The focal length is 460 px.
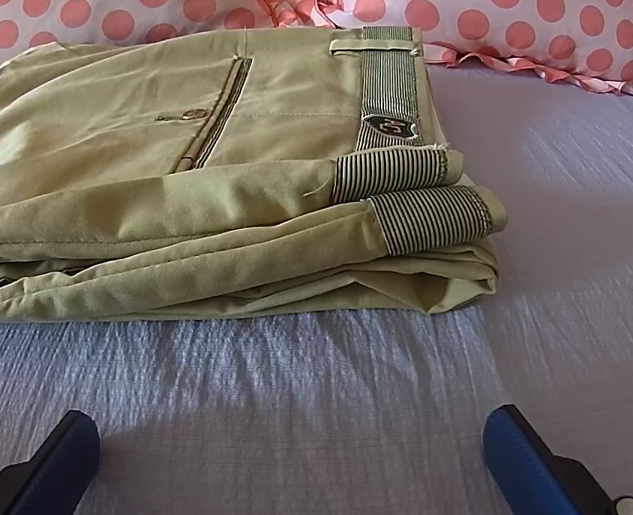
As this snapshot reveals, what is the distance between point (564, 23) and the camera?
32.3 cm

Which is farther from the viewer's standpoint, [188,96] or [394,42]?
[394,42]

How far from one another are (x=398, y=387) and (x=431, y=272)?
0.035 metres

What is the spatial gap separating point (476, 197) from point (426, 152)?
0.75 inches

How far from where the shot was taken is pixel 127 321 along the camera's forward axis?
135 millimetres

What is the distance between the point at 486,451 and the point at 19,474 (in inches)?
4.30

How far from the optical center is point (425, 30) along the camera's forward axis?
344mm

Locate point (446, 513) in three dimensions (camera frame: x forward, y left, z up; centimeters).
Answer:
(9.6, -3.2, -6.1)

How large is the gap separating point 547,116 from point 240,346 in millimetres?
270

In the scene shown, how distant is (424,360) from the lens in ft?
0.429

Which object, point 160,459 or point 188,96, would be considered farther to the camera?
point 188,96

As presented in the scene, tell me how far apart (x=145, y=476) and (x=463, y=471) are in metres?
0.081

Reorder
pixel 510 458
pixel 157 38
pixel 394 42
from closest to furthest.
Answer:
1. pixel 510 458
2. pixel 394 42
3. pixel 157 38

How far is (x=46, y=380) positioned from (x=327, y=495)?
89 mm

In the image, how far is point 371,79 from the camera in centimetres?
23.4

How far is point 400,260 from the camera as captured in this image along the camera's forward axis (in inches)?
5.15

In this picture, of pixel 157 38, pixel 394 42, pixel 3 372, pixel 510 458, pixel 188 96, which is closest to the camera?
pixel 510 458

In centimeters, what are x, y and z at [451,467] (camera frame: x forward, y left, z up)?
(10.6, -3.5, -5.3)

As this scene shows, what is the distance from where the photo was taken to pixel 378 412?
0.118m

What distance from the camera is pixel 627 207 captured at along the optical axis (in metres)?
0.204

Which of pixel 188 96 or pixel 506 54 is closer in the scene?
pixel 188 96

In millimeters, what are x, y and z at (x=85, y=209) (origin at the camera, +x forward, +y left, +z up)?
(124, 67, 15)

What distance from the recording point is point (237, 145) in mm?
178
